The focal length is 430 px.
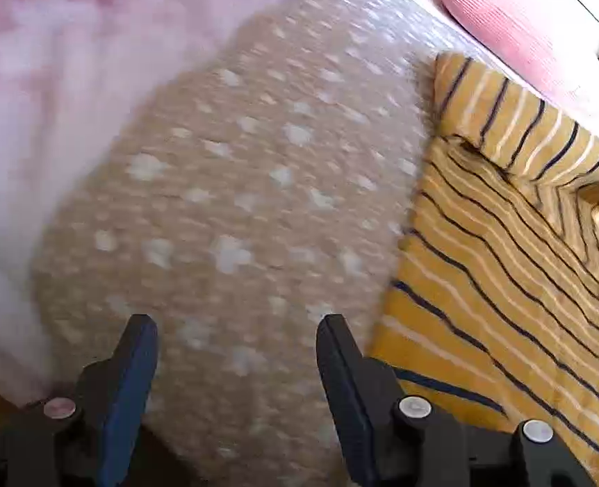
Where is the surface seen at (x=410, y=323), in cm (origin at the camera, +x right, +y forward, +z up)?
(5.7, 21.2, -4.1)

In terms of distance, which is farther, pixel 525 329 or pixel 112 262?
pixel 525 329

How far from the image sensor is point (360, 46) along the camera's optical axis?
0.38 metres

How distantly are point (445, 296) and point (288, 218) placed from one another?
10.0 cm

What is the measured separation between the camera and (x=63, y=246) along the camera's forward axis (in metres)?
0.17

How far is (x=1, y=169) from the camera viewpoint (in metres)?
0.17

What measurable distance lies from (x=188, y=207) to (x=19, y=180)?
8.6 centimetres

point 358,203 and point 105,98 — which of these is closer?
point 105,98

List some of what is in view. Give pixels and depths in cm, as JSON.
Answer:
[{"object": "pink pillow", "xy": [506, 25], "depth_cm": 54.3}, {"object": "yellow striped garment", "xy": [513, 275], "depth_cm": 28.1}, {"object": "beige cloth", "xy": [242, 192], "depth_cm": 22.6}]

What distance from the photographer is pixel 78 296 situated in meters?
0.17

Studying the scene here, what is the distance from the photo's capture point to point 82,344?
180 mm

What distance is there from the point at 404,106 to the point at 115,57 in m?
0.24

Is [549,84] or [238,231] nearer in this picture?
[238,231]

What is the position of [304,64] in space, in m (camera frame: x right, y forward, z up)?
(0.006, 0.319, 0.140)

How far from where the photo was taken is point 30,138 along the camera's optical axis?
0.584 feet

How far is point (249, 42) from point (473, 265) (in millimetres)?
228

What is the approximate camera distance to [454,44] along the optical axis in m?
0.53

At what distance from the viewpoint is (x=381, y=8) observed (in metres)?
0.47
